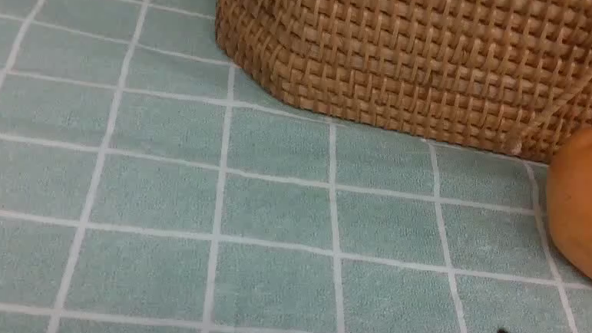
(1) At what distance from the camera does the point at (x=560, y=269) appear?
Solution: The distance from the camera to the point at (x=560, y=269) is 31.5 centimeters.
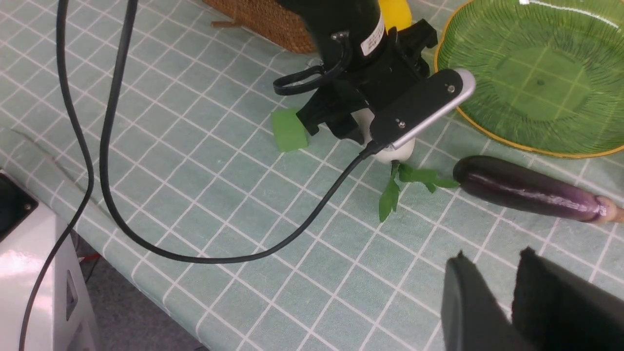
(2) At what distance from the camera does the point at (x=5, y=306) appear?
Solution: The distance from the camera to the point at (x=5, y=306) is 49.1 centimeters.
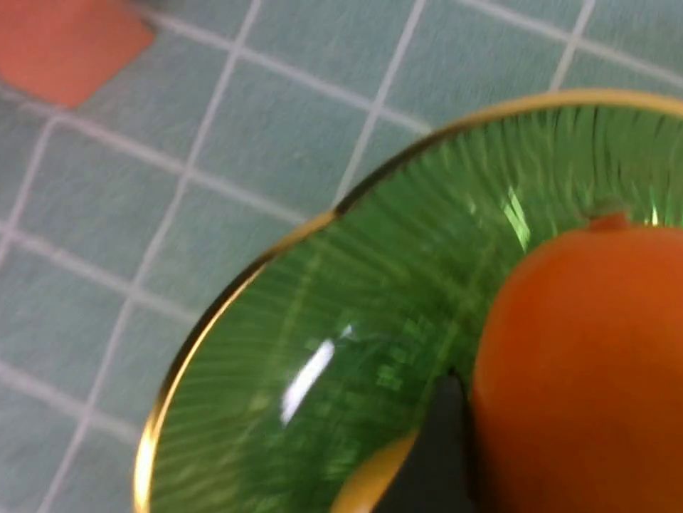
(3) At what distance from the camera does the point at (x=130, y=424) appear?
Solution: The distance from the camera to the point at (x=130, y=424) is 21.4 centimeters.
